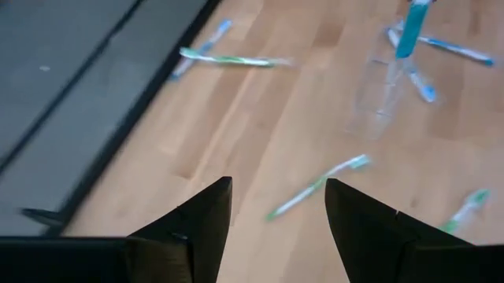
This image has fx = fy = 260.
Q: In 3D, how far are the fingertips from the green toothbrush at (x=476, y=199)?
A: 16.2 in
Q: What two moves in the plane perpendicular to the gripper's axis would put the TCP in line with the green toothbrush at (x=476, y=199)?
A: right by 12.3 in, then down by 5.8 in
